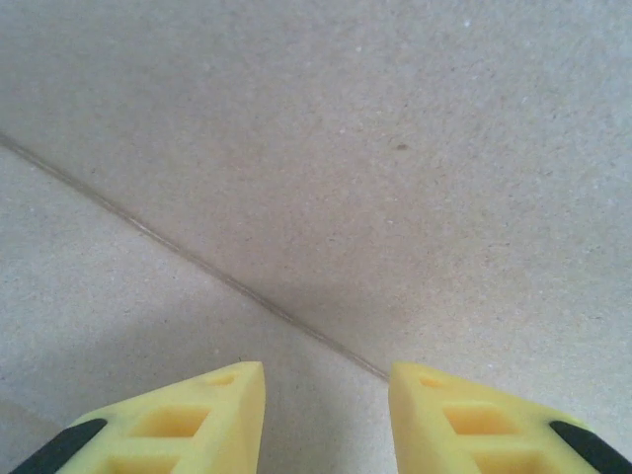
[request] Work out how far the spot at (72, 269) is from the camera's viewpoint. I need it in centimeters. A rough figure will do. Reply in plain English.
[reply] The spot at (72, 269) is at a depth of 10 cm.
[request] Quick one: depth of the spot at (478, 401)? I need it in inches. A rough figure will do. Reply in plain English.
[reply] The spot at (478, 401) sits 3 in from the camera.
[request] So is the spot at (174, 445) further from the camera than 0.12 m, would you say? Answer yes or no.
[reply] No
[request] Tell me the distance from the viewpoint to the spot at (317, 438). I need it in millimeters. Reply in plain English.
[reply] Measured from the camera, the spot at (317, 438) is 110 mm away.
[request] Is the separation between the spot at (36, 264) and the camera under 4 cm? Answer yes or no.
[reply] No
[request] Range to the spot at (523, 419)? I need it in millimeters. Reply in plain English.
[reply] Measured from the camera, the spot at (523, 419) is 63 mm away.
